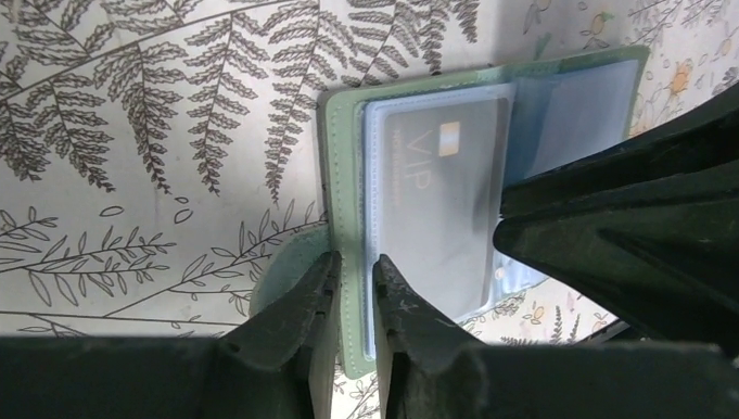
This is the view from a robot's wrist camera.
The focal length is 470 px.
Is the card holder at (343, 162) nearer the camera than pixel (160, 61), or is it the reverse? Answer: Pixel (160, 61)
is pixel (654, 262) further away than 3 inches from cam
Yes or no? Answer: Yes
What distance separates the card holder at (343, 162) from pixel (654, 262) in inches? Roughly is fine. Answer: 4 inches
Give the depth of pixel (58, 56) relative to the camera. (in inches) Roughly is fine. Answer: 4 inches
